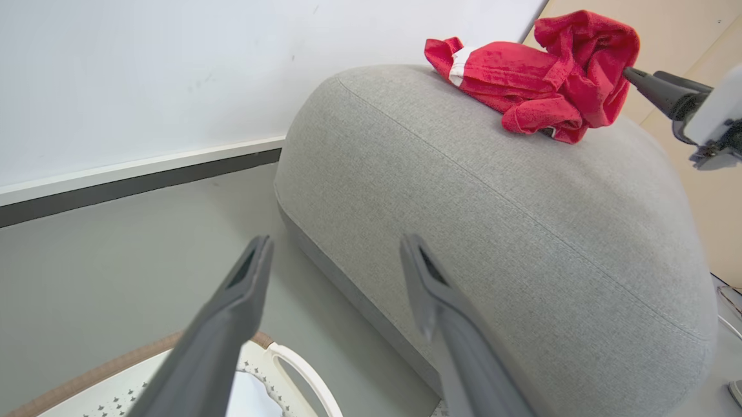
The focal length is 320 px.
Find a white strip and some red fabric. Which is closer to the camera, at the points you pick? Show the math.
White strip: pixel (6, 197), depth ≈ 43.2 cm
Red fabric: pixel (556, 88), depth ≈ 34.7 cm
Comparison: 34.7 < 43.2
Closer: red fabric
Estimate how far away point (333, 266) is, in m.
0.49
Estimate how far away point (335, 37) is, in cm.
67.3
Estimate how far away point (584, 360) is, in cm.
28.3
